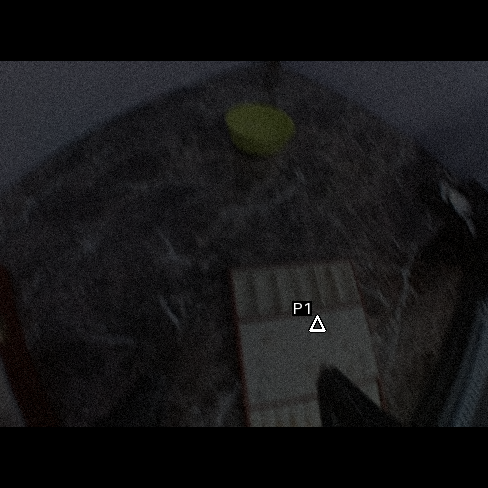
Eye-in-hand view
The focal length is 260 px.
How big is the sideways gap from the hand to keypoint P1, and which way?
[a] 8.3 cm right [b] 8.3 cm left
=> a
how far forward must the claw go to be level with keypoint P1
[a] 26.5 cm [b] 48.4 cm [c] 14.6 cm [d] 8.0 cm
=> c
